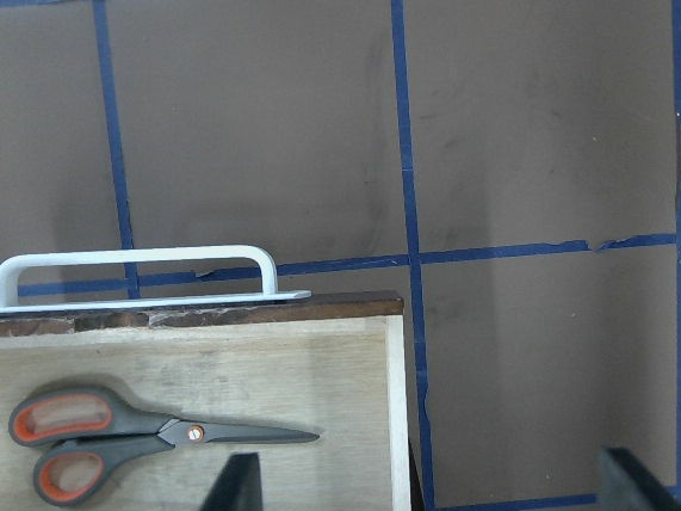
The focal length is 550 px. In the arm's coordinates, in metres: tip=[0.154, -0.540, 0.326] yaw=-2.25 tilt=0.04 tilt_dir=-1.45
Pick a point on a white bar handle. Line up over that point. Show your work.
White bar handle: pixel (12, 269)
Going straight down, the gripper lands at: (398, 339)
Offset right in the picture ≈ -0.226 m
Offset up in the picture ≈ 0.045 m
Picture right, in the arm's axes = (cos(yaw), sin(yaw)) = (cos(-2.25), sin(-2.25)) = (-0.628, -0.778)
Picture up, in the arm's axes = (-sin(yaw), cos(yaw)) = (0.778, -0.628)
Move = offset right × picture right + offset up × picture up = -0.226 × (-0.628, -0.778) + 0.045 × (0.778, -0.628) = (0.177, 0.148) m
Target = tip + move = (0.154, -0.540) + (0.177, 0.148) = (0.331, -0.392) m
Distance to move = √(0.177² + 0.148²) = 0.231 m
Already lined up (within 0.02 m)? 0.231 ≥ 0.02, so no
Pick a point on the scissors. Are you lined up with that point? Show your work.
Scissors: pixel (99, 431)
Going straight down, the gripper lands at: (398, 339)
Offset right in the picture ≈ -0.195 m
Offset up in the picture ≈ -0.065 m
Picture right, in the arm's axes = (cos(yaw), sin(yaw)) = (cos(-2.25), sin(-2.25)) = (-0.628, -0.778)
Picture up, in the arm's axes = (-sin(yaw), cos(yaw)) = (0.778, -0.628)
Move = offset right × picture right + offset up × picture up = -0.195 × (-0.628, -0.778) + (-0.065) × (0.778, -0.628) = (0.072, 0.193) m
Target = tip + move = (0.154, -0.540) + (0.072, 0.193) = (0.226, -0.347) m
Distance to move = √(0.072² + 0.193²) = 0.206 m
Lined up (within 0.02 m)? 0.206 ≥ 0.02, so no
